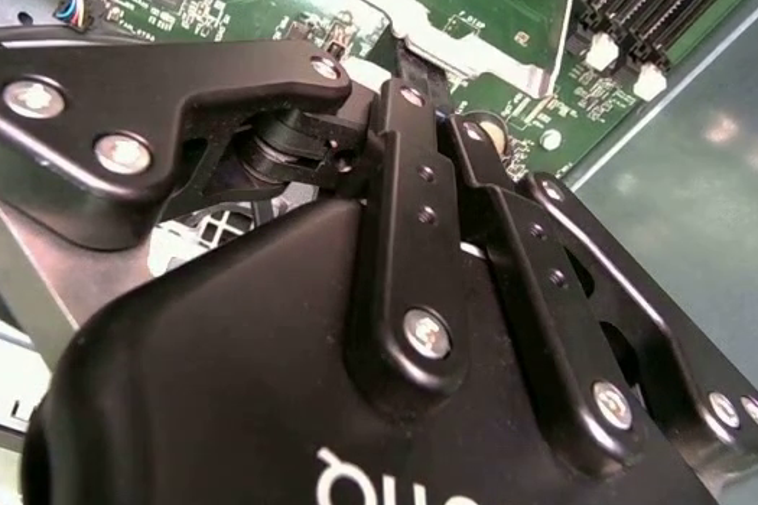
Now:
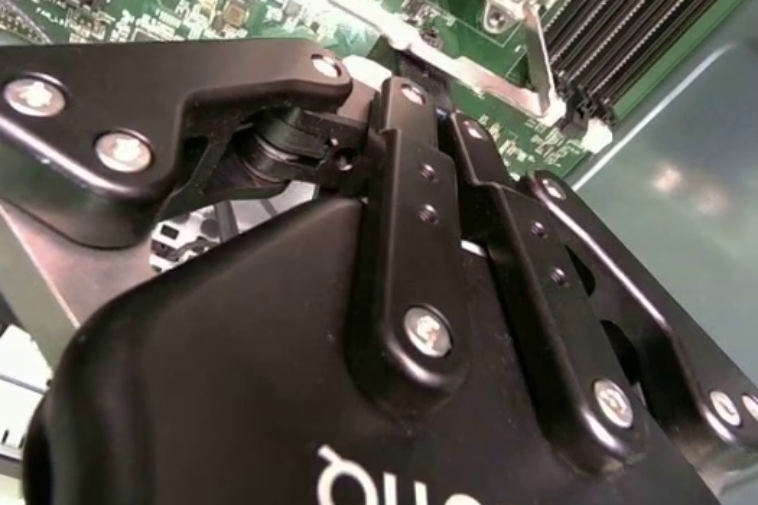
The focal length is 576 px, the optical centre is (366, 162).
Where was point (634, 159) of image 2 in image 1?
[685, 111]
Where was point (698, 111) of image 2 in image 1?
out of view
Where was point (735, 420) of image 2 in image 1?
on the gripper
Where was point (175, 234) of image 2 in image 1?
hidden
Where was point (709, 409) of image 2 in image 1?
on the gripper
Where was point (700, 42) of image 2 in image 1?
out of view
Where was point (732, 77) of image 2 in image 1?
out of view
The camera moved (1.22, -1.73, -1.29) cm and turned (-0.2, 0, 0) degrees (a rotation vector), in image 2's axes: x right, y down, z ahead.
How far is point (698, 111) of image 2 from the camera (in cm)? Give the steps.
Same point in image 1: out of view, so can't triangulate
Estimated depth ≈ 18.2 cm
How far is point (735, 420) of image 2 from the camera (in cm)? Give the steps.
Same point in image 1: it moves with the camera, so can't triangulate
Estimated depth ≈ 8.8 cm
